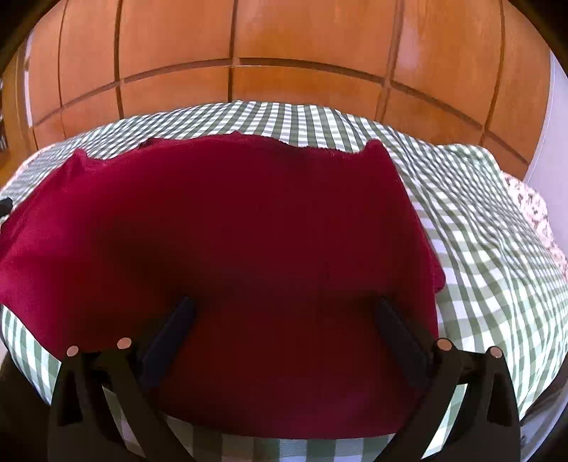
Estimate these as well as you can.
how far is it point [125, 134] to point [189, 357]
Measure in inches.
16.9 inches
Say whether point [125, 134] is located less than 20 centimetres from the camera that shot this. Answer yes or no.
No
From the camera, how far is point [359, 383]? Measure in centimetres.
8.2 centimetres
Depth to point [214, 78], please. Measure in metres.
0.416 metres
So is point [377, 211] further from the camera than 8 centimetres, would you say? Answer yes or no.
Yes
